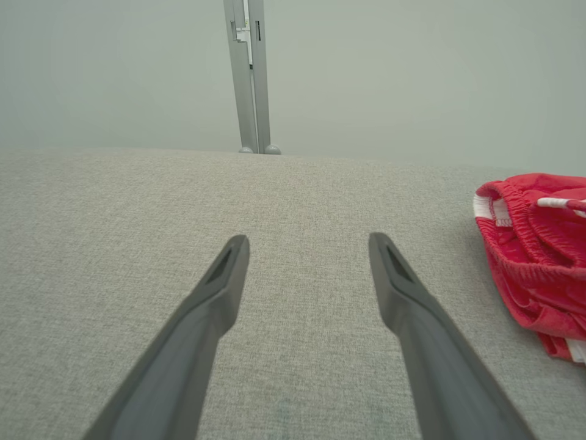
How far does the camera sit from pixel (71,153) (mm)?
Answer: Roughly 432 mm.
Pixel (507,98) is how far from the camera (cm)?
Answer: The depth is 60.3 cm.
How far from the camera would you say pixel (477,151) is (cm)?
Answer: Approximately 67.6 cm.
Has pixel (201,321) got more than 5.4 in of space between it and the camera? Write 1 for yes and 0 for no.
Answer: 0
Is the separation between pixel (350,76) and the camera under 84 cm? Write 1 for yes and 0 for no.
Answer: 1
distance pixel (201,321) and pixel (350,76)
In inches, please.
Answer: The distance is about 25.7 in.
